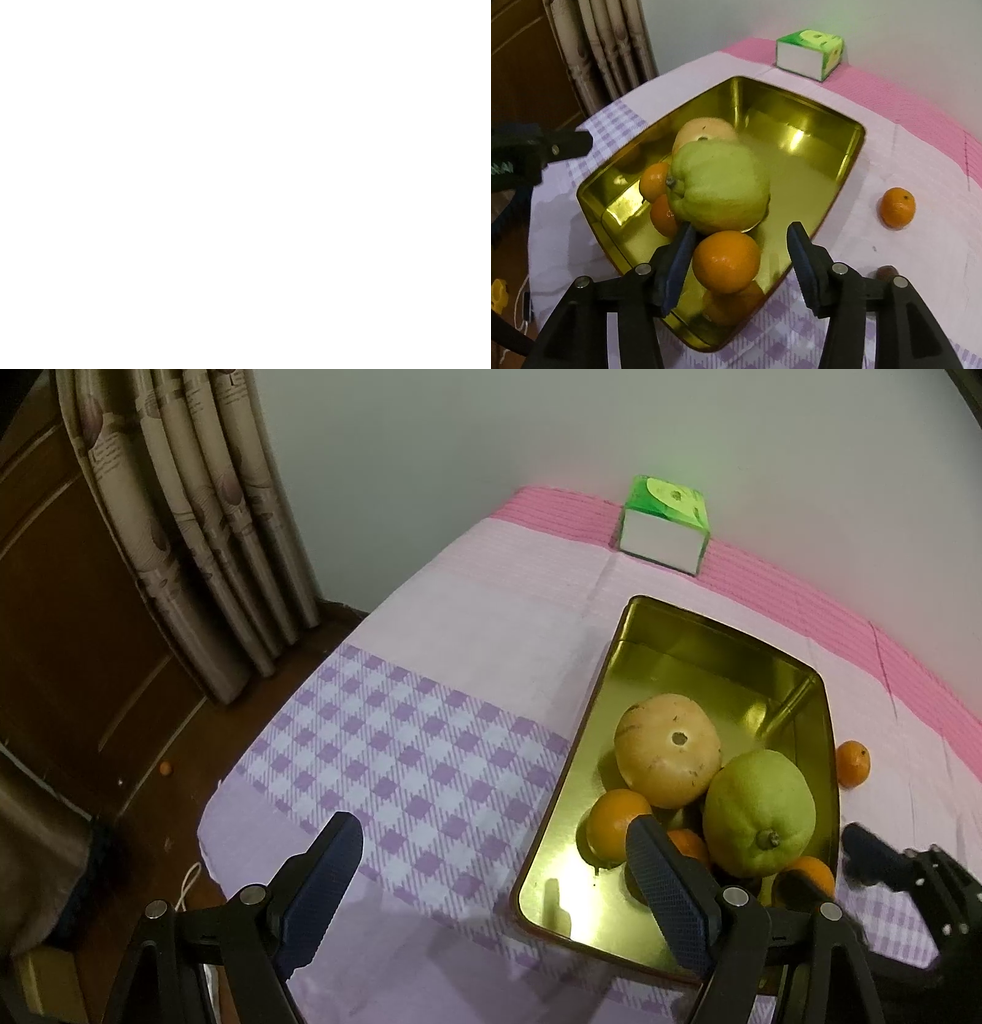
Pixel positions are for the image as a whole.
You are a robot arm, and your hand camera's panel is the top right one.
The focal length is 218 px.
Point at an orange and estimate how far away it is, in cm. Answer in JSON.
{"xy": [726, 260], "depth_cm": 10.2}
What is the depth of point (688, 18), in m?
0.62
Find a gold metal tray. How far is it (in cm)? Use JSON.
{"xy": [799, 102], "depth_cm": 23.0}
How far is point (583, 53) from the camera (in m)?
0.68
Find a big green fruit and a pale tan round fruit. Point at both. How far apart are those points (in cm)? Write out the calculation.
Big green fruit: pixel (719, 185), depth ≈ 11.7 cm
Pale tan round fruit: pixel (703, 129), depth ≈ 19.4 cm
Gap in the image plane ≈ 5.1 cm
Depth gap = 19.4 - 11.7 = 7.7 cm
Straight-line distance = √(gap in the image plane² + depth gap²) = √(5.1² + 7.7²) = 9.2 cm
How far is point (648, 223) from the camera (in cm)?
18.9
